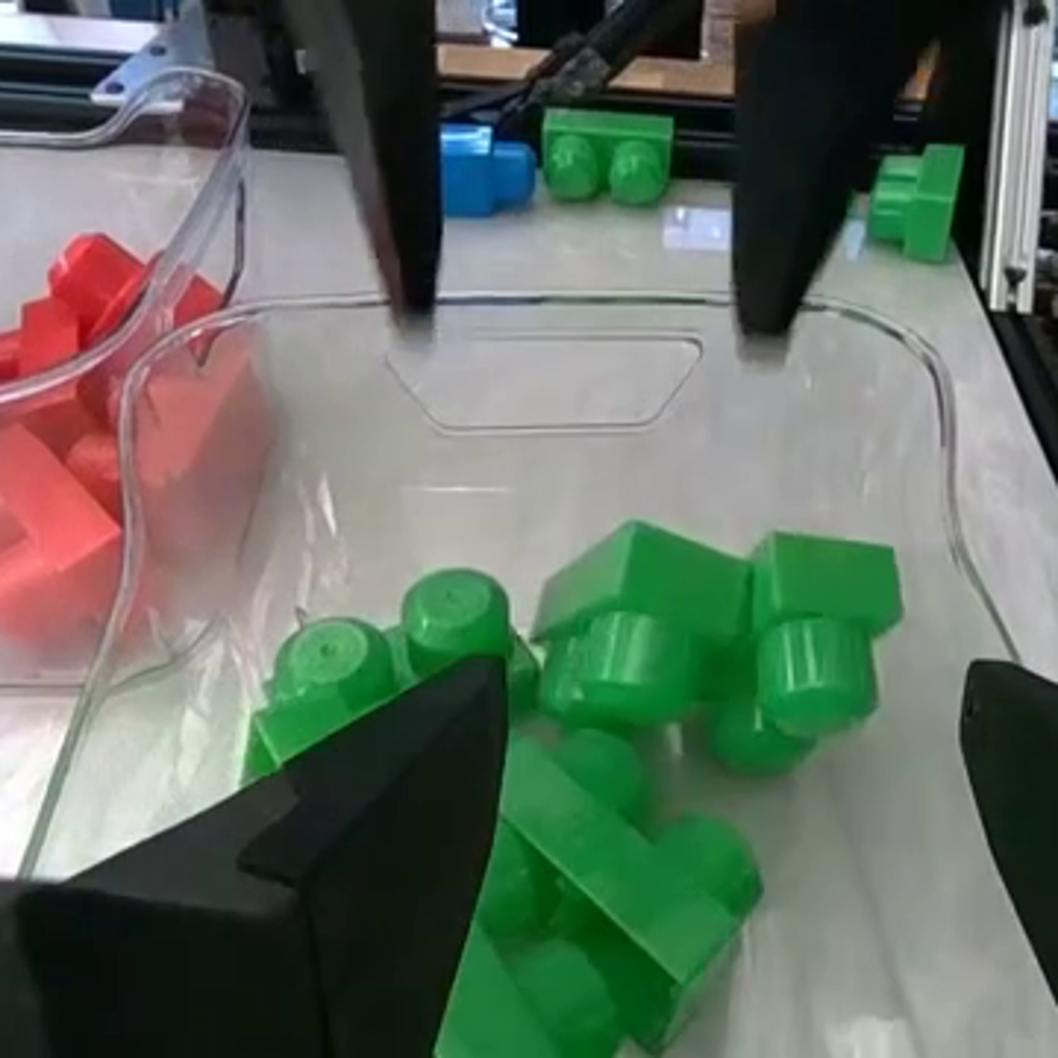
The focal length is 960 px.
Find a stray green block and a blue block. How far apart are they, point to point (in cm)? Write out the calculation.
Stray green block: pixel (915, 189), depth ≈ 44.6 cm
Blue block: pixel (489, 166), depth ≈ 44.8 cm
Offset across the image ≈ 20.1 cm
Depth offset = 44.8 - 44.6 = 0.2 cm
Straight-line distance = √(offset across the image² + depth offset²) = √(20.1² + 0.2²) = 20.1 cm
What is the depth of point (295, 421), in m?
0.348
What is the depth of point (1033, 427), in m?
0.378
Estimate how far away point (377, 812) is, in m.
0.072
